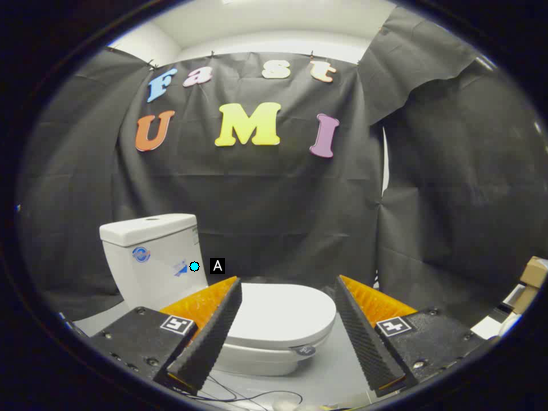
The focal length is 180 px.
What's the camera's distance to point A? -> About 59.1cm
